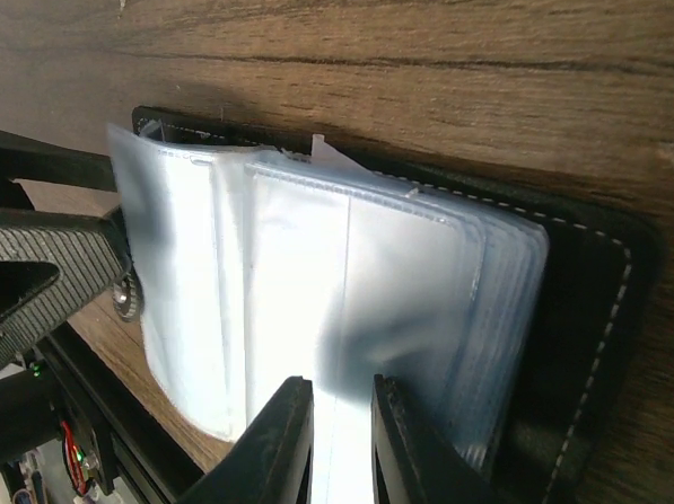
Of the pair the point at (639, 226) and the point at (84, 90), the one farther out is the point at (84, 90).
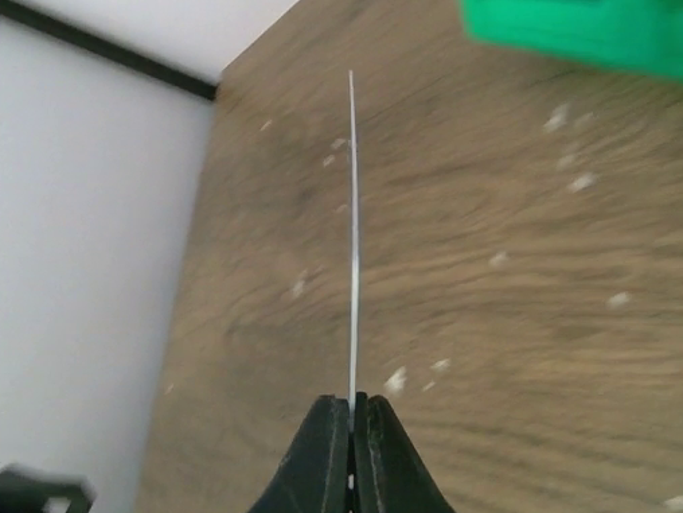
Of the pair the point at (554, 63) and the point at (564, 450), the one farther out is the point at (554, 63).
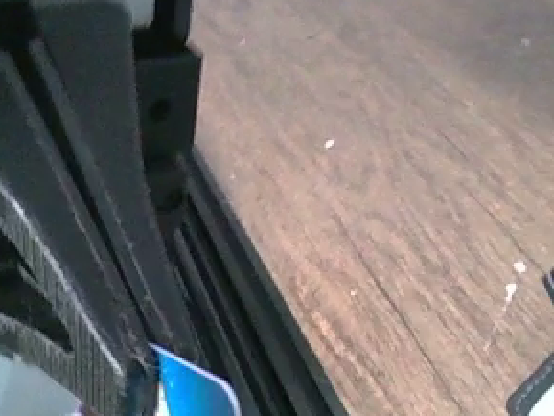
Of the pair the point at (252, 173) and the point at (445, 271), the one farther out is the point at (252, 173).
